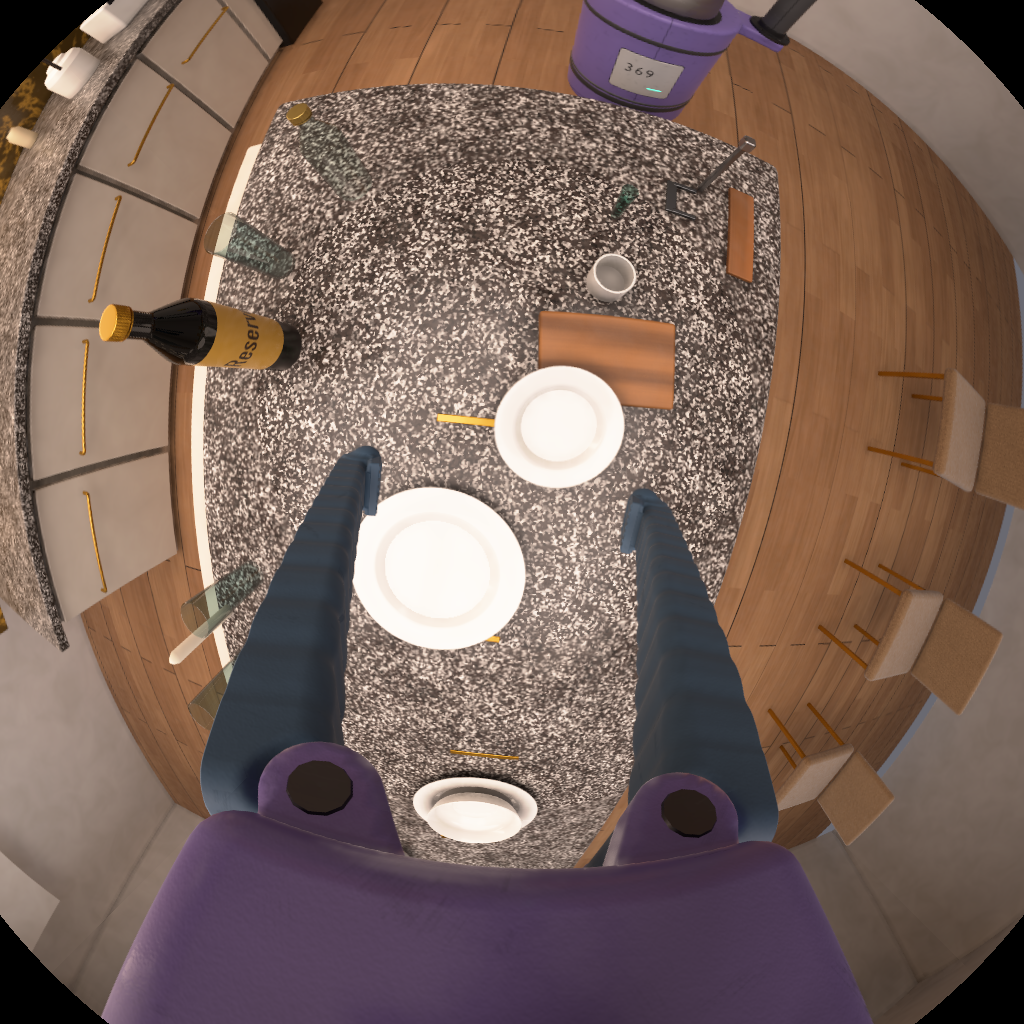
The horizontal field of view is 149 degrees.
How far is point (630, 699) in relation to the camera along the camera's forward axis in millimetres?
698

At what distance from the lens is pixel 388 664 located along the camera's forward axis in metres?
0.664

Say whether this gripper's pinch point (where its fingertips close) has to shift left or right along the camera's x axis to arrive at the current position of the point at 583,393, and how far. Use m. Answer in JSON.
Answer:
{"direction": "right", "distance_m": 0.102}

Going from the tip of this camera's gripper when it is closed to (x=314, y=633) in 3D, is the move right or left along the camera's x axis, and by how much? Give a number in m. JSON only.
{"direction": "left", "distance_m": 0.038}

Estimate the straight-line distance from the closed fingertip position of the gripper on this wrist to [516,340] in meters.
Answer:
0.316

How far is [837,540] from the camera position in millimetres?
1597

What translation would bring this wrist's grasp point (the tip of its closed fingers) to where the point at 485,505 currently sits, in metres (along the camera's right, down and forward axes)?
(-0.032, 0.004, 0.261)

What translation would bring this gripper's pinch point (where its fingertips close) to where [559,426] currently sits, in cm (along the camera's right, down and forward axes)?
(7.2, -10.6, 23.3)

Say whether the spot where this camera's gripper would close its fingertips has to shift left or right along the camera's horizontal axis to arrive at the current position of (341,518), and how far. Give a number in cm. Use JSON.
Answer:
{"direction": "left", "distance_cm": 6.3}

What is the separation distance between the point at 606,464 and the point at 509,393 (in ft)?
0.567

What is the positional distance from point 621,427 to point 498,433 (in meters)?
0.170

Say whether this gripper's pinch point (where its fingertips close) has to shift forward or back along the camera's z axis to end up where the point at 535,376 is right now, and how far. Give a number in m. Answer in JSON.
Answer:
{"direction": "forward", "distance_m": 0.180}

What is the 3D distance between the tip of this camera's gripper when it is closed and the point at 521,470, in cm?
25.9

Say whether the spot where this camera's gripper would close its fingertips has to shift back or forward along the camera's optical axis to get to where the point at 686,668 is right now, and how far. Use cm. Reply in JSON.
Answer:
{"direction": "back", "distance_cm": 21.6}

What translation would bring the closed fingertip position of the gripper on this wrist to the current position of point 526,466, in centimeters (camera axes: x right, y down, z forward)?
(2.7, -5.1, 25.2)

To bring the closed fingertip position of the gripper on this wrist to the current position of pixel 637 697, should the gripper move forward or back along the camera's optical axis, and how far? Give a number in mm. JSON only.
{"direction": "back", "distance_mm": 192}

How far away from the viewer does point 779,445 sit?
1460 mm

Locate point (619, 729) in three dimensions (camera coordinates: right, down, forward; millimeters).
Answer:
(227, 460, 722)

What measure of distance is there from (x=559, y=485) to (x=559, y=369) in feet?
0.560

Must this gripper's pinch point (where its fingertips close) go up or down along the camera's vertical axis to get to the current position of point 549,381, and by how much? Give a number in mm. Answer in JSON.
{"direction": "up", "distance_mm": 156}
